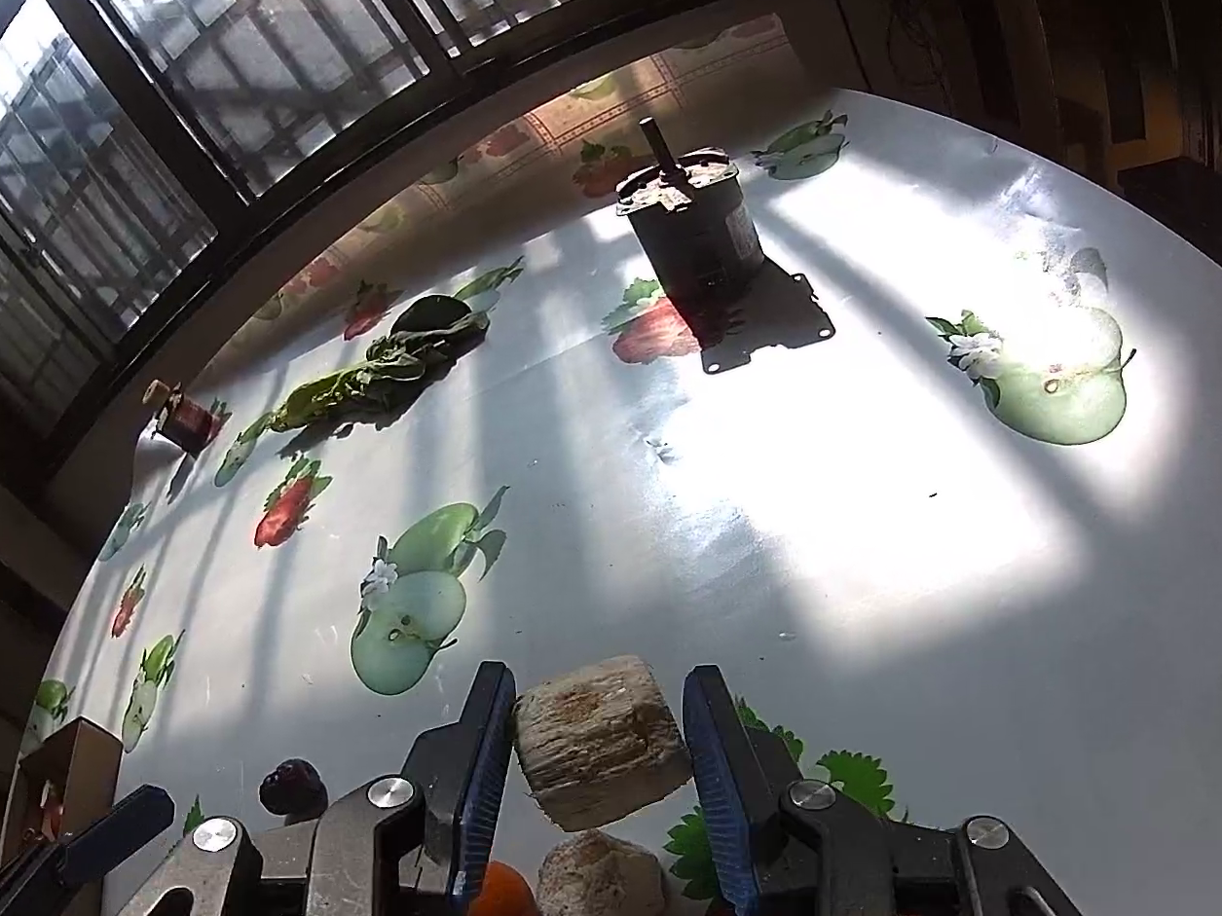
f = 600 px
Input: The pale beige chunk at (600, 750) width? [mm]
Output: ~28 mm
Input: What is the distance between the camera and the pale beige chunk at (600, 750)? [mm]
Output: ~97 mm
